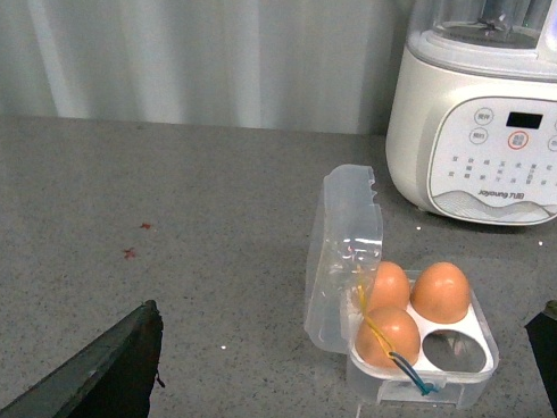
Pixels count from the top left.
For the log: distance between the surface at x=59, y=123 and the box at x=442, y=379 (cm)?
69.3 cm
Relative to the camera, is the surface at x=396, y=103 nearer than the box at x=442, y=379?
No
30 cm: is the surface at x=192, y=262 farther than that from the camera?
Yes
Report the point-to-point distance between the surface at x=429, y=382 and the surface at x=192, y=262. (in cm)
23.6 cm
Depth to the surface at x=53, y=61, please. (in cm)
69.1 cm
